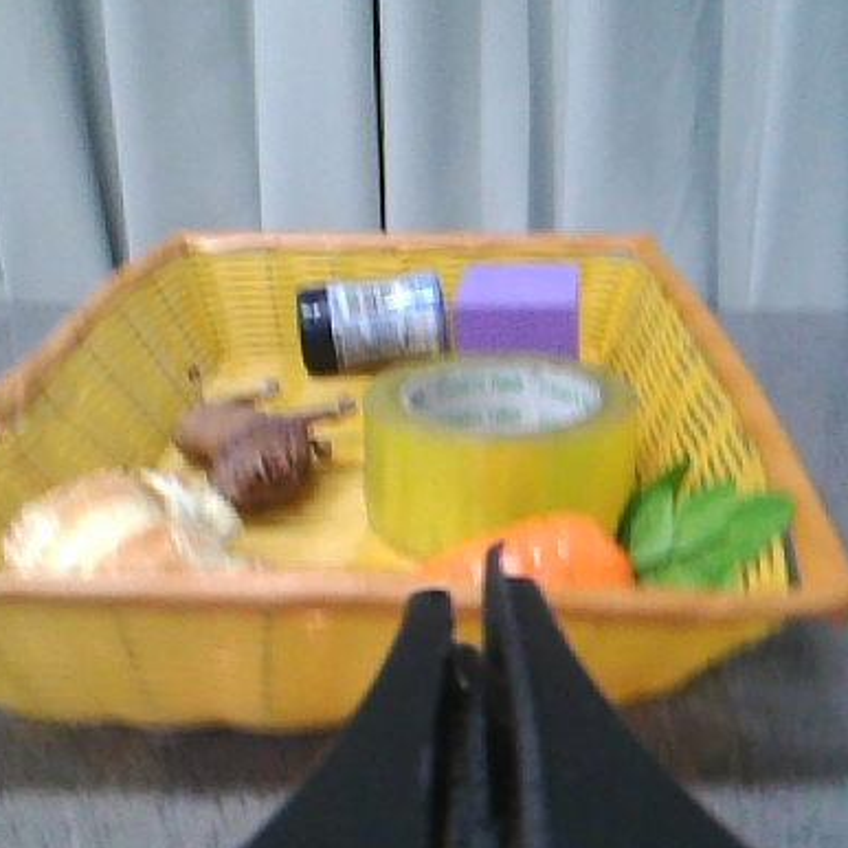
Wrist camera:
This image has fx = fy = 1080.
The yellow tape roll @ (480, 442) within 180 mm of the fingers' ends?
no
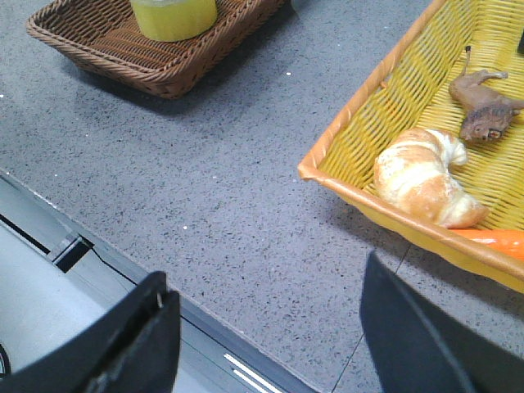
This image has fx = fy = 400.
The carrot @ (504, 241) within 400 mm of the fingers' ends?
yes
